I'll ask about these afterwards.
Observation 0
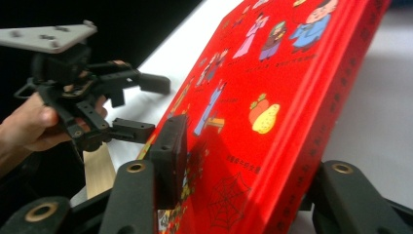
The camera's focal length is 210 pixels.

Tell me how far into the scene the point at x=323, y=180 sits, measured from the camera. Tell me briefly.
Around 0.065 m.
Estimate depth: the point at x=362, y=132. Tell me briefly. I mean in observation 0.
Roughly 0.121 m from the viewpoint.
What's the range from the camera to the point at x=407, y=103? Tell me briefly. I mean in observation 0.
0.117 m.
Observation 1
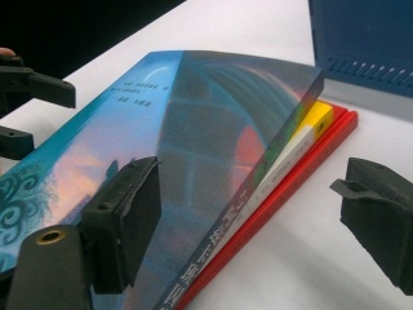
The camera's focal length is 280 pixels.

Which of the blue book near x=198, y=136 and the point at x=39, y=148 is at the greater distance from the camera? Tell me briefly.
Farther: the point at x=39, y=148
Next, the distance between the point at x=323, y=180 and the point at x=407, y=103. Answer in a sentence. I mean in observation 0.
They're about 0.096 m apart.
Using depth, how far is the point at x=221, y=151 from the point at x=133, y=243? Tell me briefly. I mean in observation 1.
roughly 0.085 m
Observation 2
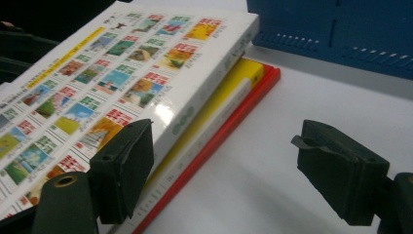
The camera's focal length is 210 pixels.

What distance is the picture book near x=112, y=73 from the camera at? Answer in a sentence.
The picture book near x=112, y=73 sits about 0.178 m away.
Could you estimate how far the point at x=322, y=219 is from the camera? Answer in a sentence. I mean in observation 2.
I'd estimate 0.120 m.
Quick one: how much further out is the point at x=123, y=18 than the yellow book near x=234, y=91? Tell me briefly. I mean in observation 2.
By about 0.066 m.
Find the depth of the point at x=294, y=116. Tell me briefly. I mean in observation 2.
Roughly 0.169 m from the viewpoint.
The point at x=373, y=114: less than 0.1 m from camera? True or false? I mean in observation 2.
False.
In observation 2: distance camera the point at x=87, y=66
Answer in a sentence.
It's roughly 0.192 m from the lens.
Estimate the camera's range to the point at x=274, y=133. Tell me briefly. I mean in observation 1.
Approximately 0.148 m.
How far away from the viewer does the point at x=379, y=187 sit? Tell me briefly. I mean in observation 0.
Somewhere near 0.101 m.
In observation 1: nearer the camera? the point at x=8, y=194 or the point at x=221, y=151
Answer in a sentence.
The point at x=221, y=151 is closer to the camera.
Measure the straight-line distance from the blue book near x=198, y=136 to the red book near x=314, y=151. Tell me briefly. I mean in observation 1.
About 0.069 m, straight-line.
